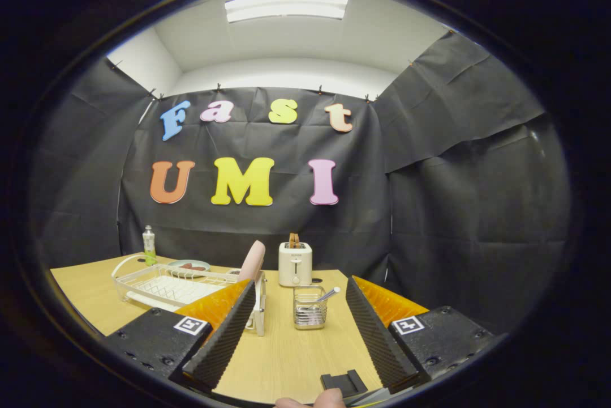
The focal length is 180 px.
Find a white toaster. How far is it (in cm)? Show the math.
Position in the image: (295, 264)
Endpoints: (278, 264), (312, 264)
Size in the image = 312 - 278 = 34 px
Physical size ≈ 12.0 cm
Depth = focal length · physical size / size in the image = 180 · 12.0 / 34 = 63.5 cm
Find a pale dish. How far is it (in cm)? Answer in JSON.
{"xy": [188, 266], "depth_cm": 67.5}
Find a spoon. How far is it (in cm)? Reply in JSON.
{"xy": [327, 295], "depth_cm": 33.1}
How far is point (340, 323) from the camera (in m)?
0.34
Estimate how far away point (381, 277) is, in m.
1.02
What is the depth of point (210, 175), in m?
0.92
